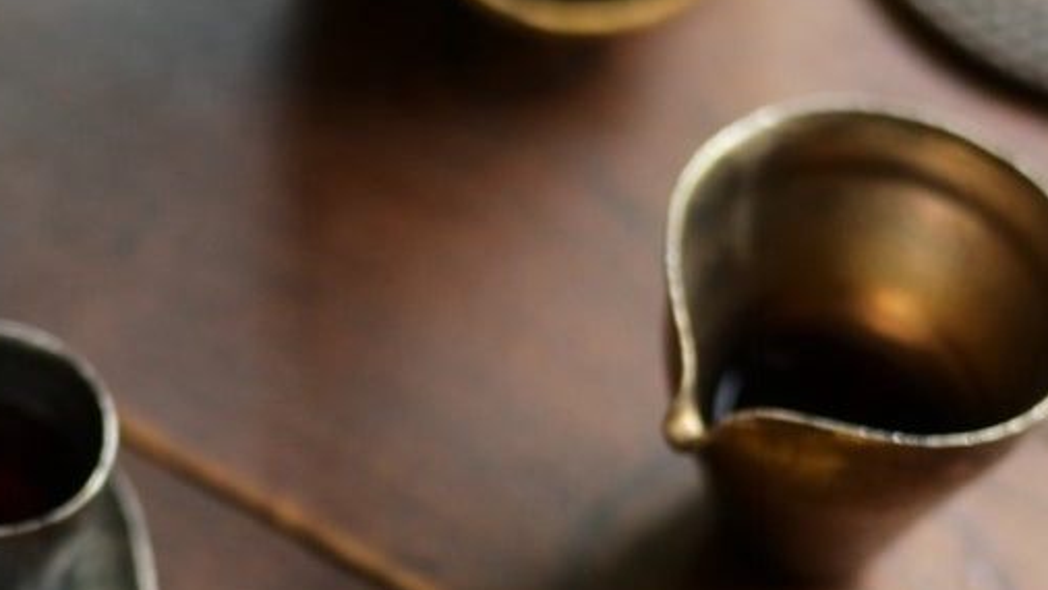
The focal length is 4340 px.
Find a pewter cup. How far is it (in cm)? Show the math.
Location: (862, 319)
Edge pixels: (754, 545), (951, 135)
Size in pixels = sqrt((951 - 754)**2 + (545 - 135)**2) = 455 px
Real size ~ 11.2 cm
Depth = focal length * real size / size in pixels = 4340 * 11.2 / 455 = 106.8 cm
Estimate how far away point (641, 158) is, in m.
1.156
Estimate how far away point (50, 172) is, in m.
1.134
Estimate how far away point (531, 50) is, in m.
1.179
